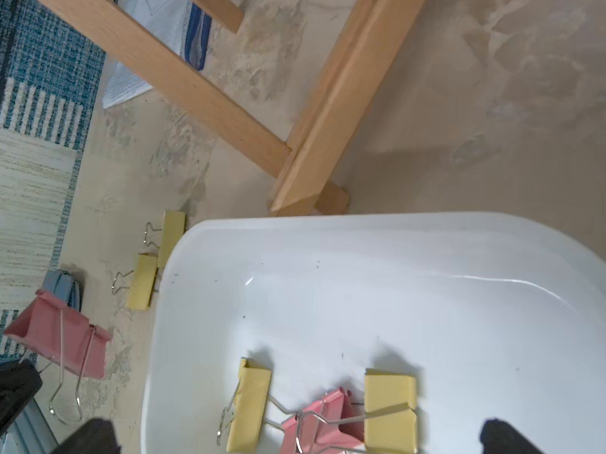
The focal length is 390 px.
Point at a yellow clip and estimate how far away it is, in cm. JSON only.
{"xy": [388, 390], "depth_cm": 19.4}
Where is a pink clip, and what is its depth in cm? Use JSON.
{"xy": [33, 328], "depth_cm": 19.0}
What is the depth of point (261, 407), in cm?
25.6
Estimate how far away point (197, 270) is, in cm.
26.5
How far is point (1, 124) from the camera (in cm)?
57.2
